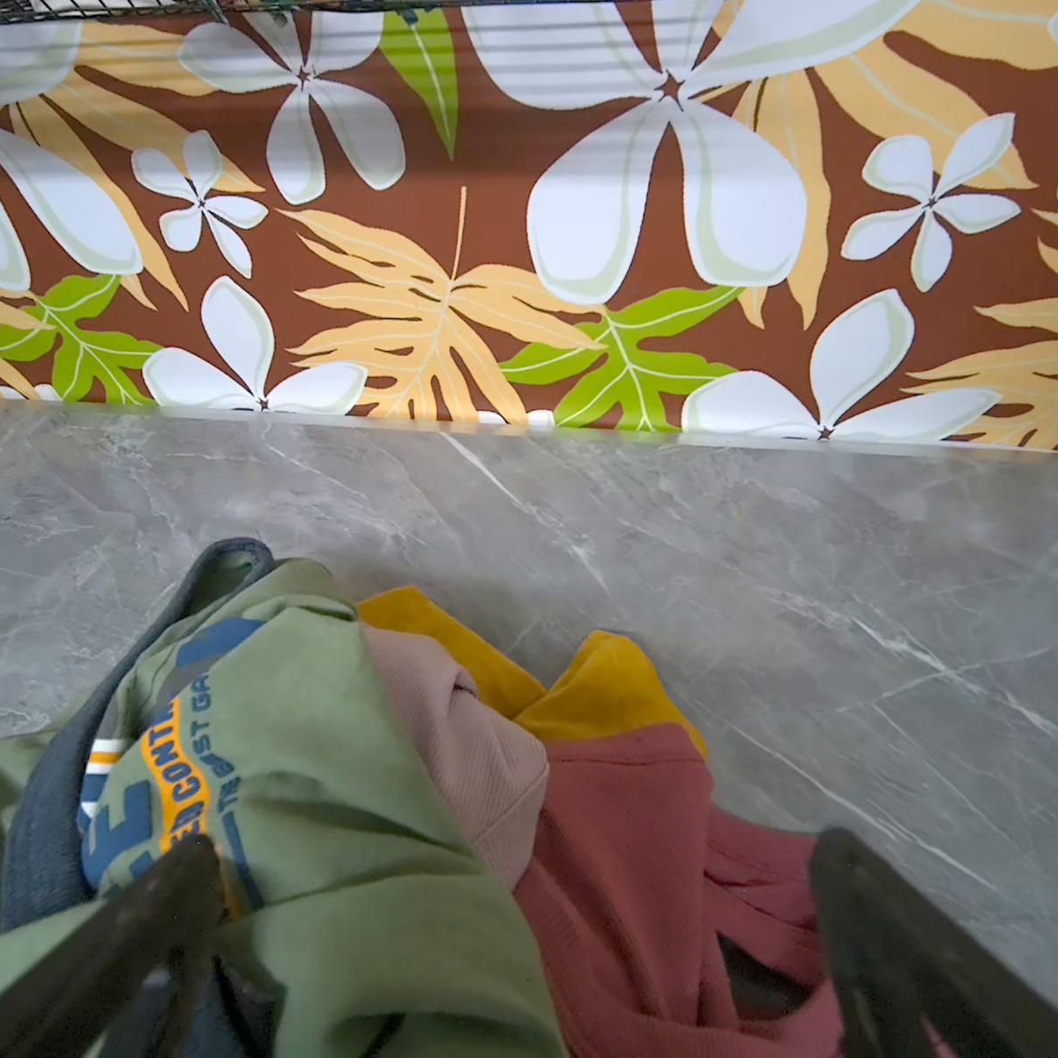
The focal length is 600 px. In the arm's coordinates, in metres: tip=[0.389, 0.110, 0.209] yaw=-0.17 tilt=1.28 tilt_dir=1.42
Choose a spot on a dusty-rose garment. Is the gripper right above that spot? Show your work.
Dusty-rose garment: pixel (628, 825)
Spot straight below the gripper: (519, 951)
Offset right in the image ≈ 0.038 m
Offset up in the image ≈ 0.055 m
Image right, in the arm's axes = (cos(yaw), sin(yaw)) = (cos(-0.17), sin(-0.17)) = (0.986, -0.169)
Image up, in the arm's axes = (-sin(yaw), cos(yaw)) = (0.169, 0.986)
Move = offset right × image right + offset up × image up = 0.038 × (0.986, -0.169) + 0.055 × (0.169, 0.986) = (0.047, 0.048) m
New position = tip + move = (0.389, 0.110) + (0.047, 0.048) = (0.436, 0.158) m
Distance to move = √(0.047² + 0.048²) = 0.067 m
Lined up (within 0.02 m)? 0.067 ≥ 0.02, so no
